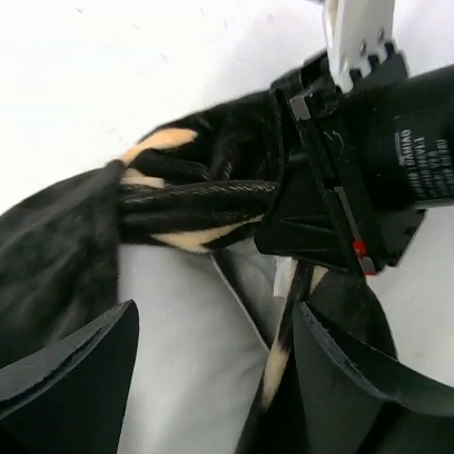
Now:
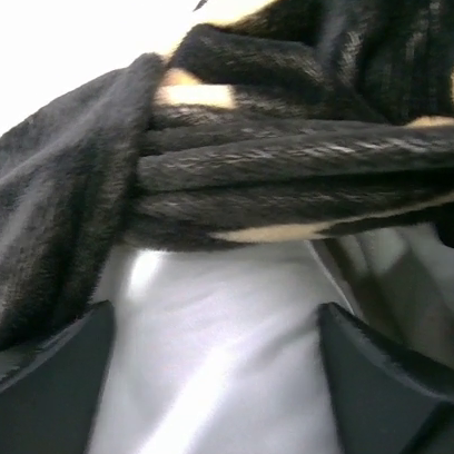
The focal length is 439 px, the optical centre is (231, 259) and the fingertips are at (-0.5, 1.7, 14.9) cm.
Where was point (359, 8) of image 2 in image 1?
[231, 151]
